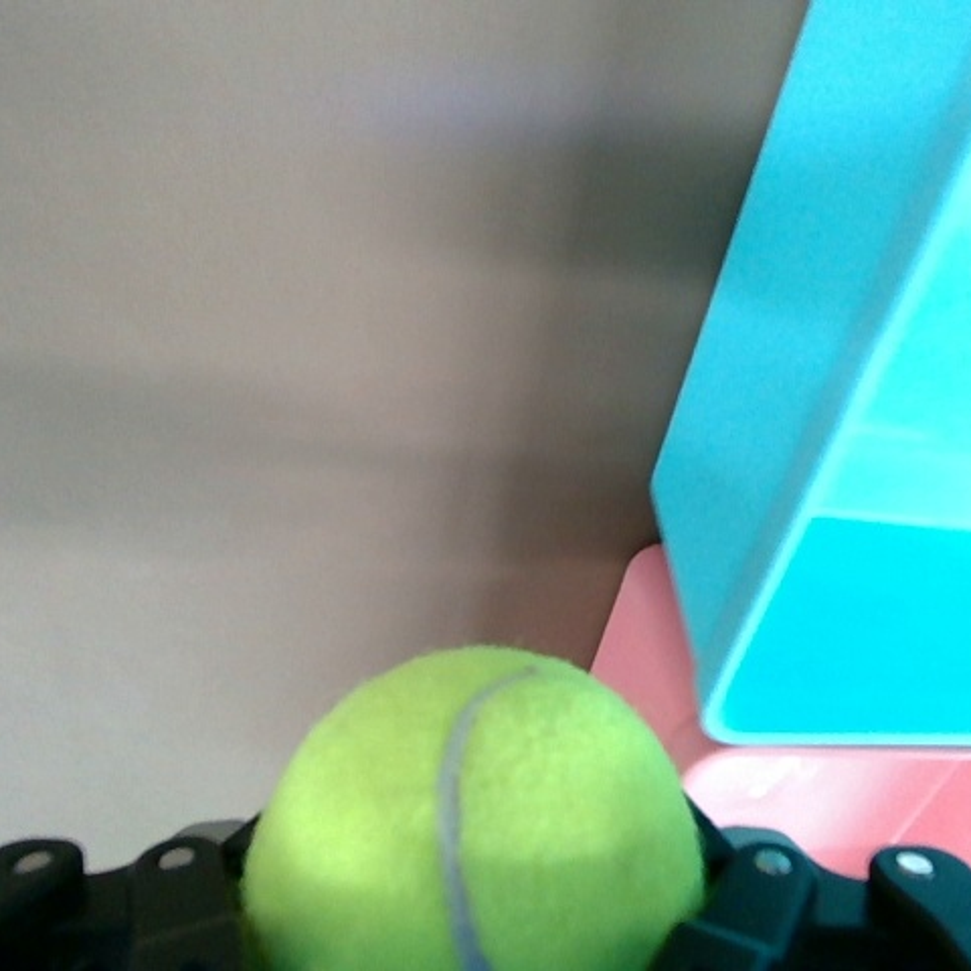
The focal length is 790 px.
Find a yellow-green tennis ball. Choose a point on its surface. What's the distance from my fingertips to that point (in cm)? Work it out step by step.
Where the fingertips would meet: pixel (501, 773), depth ≈ 16.4 cm
Yellow-green tennis ball: pixel (482, 814), depth ≈ 9.8 cm
Ahead = object depth - fingertip depth = 9.8 - 16.4 = -6.6 cm
Right of the fingertips ≈ 0.2 cm
Down from the fingertips ≈ -1.9 cm
Total distance = sqrt(ahead^2 + right^2 + down^2) = sqrt((-6.6)^2 + 0.2^2 + (-1.9)^2) = 6.9 cm
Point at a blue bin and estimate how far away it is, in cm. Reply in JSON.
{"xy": [923, 486], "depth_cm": 29.7}
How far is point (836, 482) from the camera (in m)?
0.289
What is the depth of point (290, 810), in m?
0.104
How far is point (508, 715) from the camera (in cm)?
11.1
